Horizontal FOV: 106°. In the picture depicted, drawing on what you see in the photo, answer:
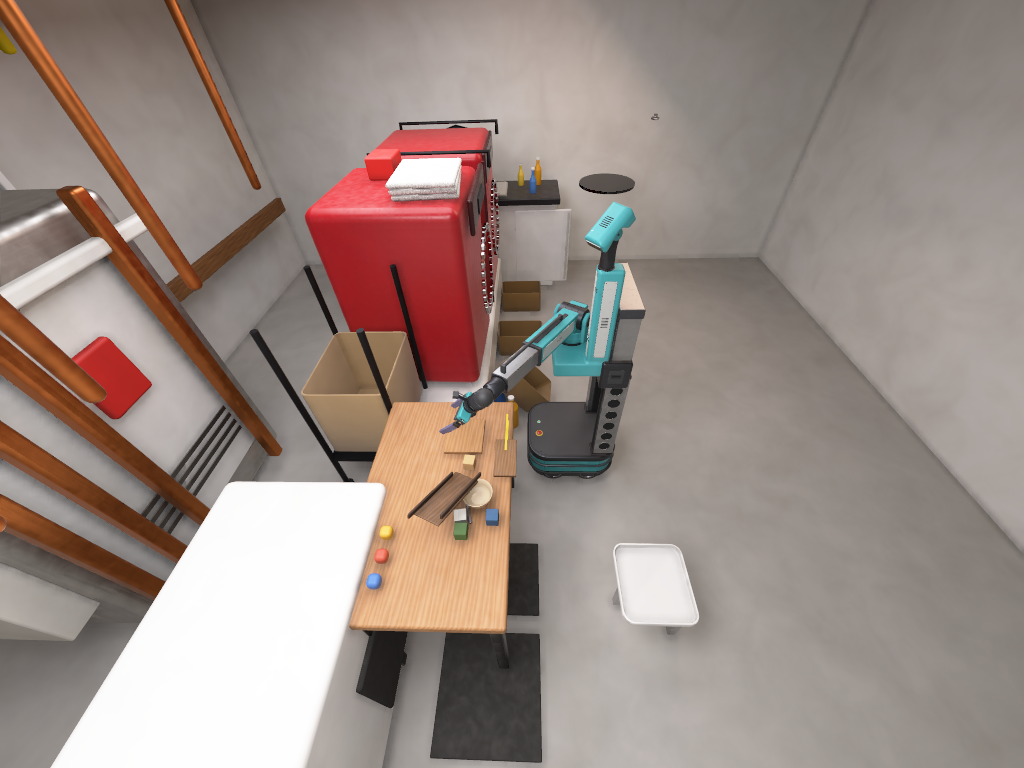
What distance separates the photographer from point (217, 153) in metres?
3.53

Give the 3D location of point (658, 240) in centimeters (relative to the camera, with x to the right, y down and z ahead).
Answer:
(172.8, -169.2, 457.6)

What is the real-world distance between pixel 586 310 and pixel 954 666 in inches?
95.23

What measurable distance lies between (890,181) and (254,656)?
4.77 m

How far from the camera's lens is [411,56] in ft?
11.36

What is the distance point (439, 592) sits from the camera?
1395 mm

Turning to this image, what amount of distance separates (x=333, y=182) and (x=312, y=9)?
1383 millimetres

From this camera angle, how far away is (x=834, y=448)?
2716mm

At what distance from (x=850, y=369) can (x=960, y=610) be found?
74.41 inches

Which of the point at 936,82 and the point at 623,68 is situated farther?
the point at 623,68

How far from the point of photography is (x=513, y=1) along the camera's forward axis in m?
3.20

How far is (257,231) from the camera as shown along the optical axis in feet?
11.88

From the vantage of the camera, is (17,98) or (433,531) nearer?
(433,531)

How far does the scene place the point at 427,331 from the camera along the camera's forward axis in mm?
2439

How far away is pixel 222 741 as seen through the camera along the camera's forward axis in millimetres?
1092

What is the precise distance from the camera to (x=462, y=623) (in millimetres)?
1323

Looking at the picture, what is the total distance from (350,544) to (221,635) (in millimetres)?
451

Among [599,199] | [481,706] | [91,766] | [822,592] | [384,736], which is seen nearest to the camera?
[91,766]

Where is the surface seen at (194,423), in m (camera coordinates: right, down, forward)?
(-1.727, 0.215, 2.111)

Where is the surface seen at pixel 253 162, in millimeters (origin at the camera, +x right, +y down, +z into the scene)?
(-2661, -2280, 3993)

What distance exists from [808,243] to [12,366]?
5438 mm

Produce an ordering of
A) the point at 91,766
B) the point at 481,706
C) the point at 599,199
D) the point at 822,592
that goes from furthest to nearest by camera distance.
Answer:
the point at 599,199, the point at 822,592, the point at 481,706, the point at 91,766

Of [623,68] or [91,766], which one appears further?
[623,68]
